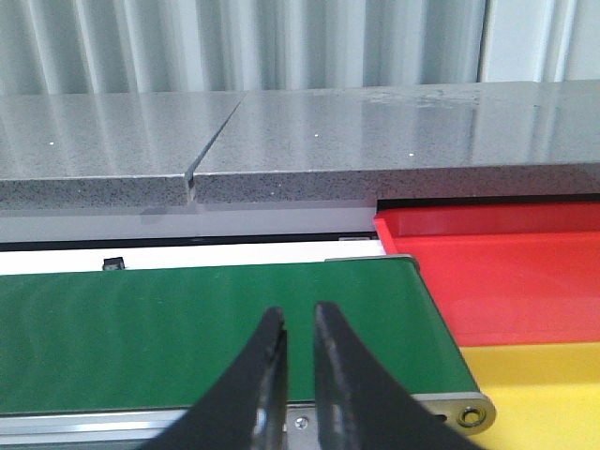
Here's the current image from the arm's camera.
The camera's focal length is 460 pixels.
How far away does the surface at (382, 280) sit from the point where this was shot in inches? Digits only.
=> 13.8
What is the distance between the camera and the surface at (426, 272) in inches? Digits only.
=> 18.9
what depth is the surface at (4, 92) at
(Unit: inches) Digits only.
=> 39.6
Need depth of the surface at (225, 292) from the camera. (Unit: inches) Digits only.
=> 13.6
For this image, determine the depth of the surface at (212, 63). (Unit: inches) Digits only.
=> 39.1
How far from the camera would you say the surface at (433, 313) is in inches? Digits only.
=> 12.3
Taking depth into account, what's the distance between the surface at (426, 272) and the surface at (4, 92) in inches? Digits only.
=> 39.2
